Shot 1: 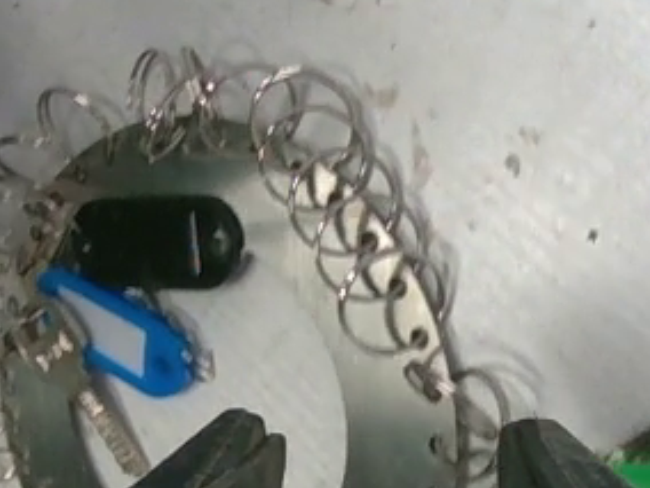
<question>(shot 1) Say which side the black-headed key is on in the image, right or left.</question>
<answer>left</answer>
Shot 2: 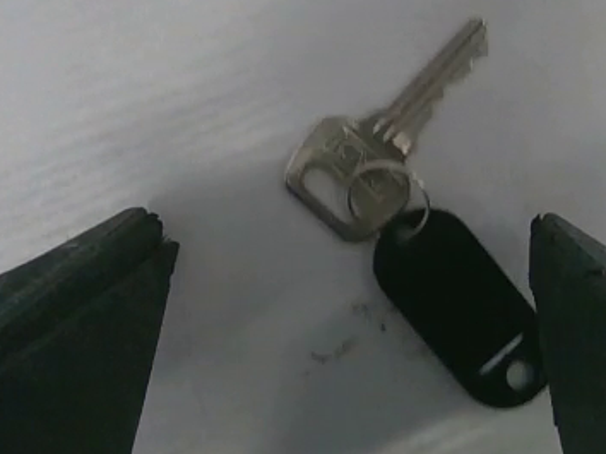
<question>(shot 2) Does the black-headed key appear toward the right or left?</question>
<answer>right</answer>
